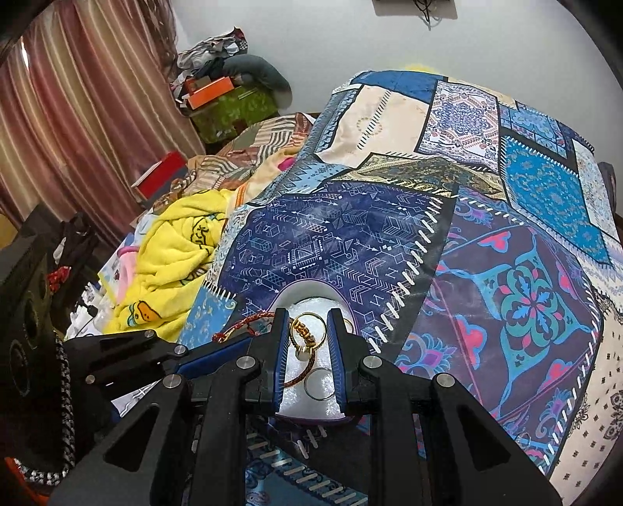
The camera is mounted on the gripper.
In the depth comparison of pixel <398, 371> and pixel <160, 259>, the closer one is pixel <398, 371>.
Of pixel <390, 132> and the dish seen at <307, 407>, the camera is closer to the dish seen at <307, 407>.
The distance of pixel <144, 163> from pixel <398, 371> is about one hundred eighty-four centimetres.
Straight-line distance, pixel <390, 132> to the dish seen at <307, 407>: forty-eight centimetres.
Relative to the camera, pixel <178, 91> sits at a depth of one hundred twenty-three centimetres.
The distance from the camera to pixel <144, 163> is one hundred thirty-three centimetres.
